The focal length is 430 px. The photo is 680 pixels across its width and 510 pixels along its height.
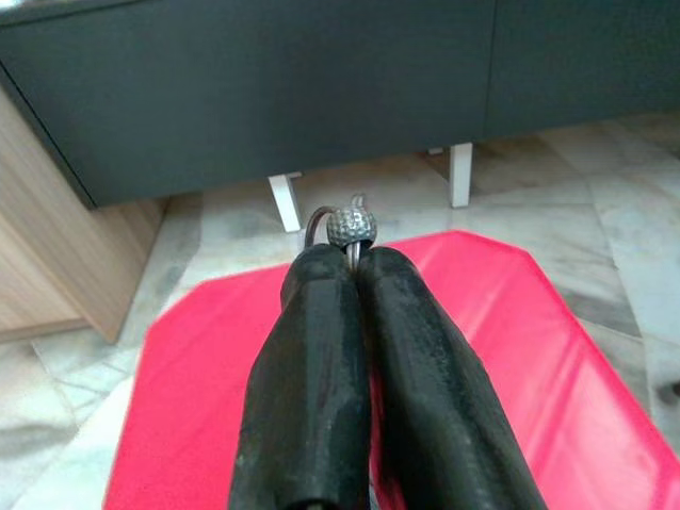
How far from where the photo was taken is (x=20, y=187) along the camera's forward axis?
27.16 inches

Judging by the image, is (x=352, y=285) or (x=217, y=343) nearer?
(x=352, y=285)

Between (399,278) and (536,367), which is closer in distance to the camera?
(399,278)

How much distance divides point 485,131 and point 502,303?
2.031 feet

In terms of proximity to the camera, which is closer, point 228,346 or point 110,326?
point 228,346

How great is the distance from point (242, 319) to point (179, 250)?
0.864 meters

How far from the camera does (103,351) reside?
86.4 centimetres

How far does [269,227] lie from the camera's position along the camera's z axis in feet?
3.522

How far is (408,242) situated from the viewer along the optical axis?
0.300 m

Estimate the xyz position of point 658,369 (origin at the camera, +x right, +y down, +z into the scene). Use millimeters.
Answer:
(493, 178, 664)

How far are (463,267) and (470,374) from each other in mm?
223

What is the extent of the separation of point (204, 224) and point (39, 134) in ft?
1.457

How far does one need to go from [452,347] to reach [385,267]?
0.022 m

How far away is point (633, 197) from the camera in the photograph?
93.0 cm

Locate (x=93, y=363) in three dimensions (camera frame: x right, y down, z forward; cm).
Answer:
(-48.7, 21.5, 84.6)

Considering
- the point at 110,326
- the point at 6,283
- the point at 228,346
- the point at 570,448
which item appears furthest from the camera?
the point at 110,326

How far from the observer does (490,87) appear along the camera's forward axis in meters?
0.732

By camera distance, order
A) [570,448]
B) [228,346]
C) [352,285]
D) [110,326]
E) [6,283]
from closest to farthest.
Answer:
[352,285]
[570,448]
[228,346]
[6,283]
[110,326]

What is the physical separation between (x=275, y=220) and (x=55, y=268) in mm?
491

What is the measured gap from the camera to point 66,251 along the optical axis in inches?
30.37

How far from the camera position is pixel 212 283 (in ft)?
0.978

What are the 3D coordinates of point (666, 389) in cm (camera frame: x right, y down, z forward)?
(48.9, 20.1, 64.2)

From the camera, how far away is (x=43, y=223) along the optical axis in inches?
28.58
